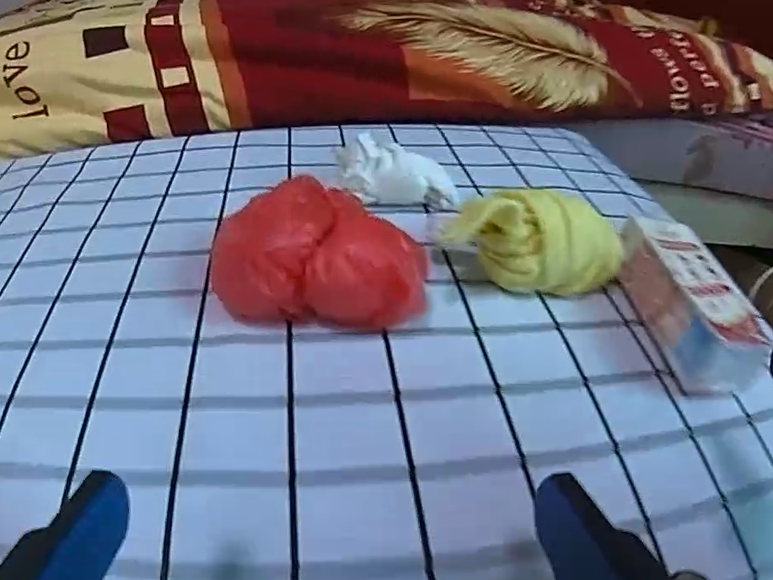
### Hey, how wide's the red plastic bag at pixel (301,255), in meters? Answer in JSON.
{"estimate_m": 0.063}

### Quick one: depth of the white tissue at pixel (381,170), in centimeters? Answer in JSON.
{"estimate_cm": 31.6}

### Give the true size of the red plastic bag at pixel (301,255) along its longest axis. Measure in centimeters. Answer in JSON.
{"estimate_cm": 10.2}

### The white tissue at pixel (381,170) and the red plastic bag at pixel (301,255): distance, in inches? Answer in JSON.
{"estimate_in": 4.8}

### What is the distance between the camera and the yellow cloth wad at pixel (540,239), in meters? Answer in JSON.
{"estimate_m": 0.239}

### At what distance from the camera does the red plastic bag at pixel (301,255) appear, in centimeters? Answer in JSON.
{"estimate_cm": 22.8}

